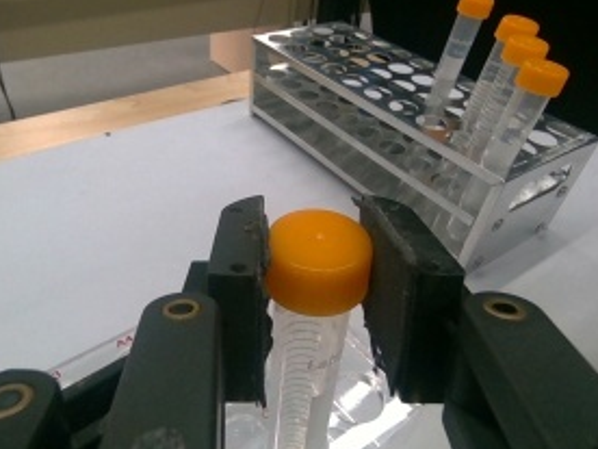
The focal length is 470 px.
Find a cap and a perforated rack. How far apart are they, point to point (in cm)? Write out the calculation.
Cap: at (542, 74), depth ~ 22.0 cm
Perforated rack: at (343, 83), depth ~ 32.8 cm
Difference in the image plane ~ 8.2 cm
Depth difference = 32.8 - 22.0 = 10.8 cm
Distance = sqrt(difference in the image plane**2 + depth difference**2) = sqrt(8.2**2 + 10.8**2) = 13.6 cm
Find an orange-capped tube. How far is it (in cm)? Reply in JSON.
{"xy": [317, 278], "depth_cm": 9.0}
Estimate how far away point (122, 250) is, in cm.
29.0
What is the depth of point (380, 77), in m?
0.34
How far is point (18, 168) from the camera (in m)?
0.35
